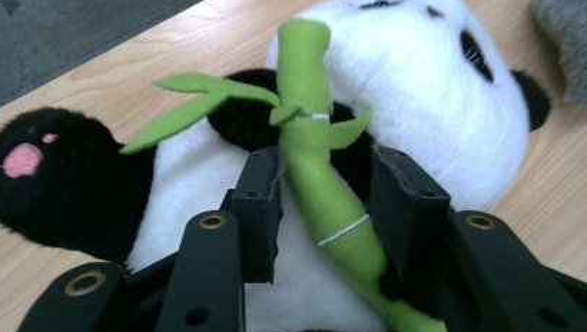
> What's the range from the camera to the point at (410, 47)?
119 millimeters
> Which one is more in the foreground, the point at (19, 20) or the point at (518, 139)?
the point at (518, 139)
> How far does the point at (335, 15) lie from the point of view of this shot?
131 millimeters
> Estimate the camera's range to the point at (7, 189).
97 millimeters
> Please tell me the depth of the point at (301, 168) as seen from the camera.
101 millimeters
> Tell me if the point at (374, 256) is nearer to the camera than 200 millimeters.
yes
